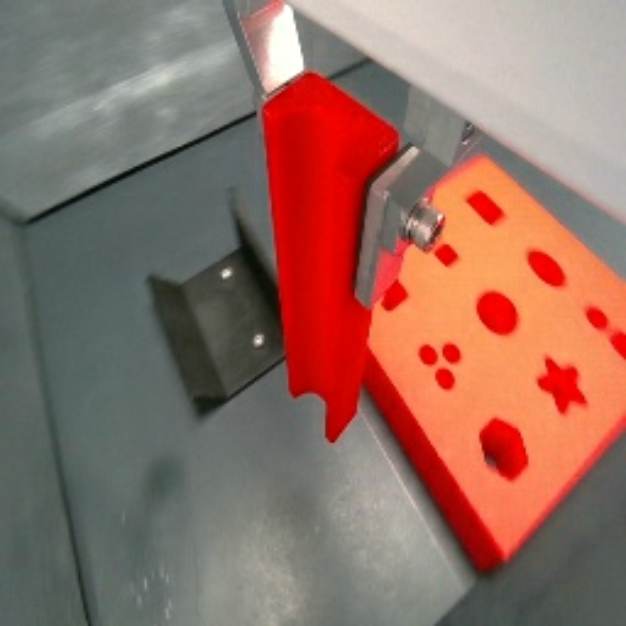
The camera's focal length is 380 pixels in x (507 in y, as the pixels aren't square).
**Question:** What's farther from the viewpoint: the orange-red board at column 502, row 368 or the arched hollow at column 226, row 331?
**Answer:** The arched hollow.

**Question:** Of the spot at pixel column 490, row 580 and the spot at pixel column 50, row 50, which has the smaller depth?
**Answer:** The spot at pixel column 490, row 580.

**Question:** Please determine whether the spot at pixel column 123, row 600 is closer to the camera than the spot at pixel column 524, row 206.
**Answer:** Yep.

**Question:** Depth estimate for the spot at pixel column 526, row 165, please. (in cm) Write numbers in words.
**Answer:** Fifty centimetres.

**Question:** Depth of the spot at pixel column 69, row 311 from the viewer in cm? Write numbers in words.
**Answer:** Forty-one centimetres.

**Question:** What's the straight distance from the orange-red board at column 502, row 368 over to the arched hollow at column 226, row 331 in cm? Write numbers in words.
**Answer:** Twenty-five centimetres.

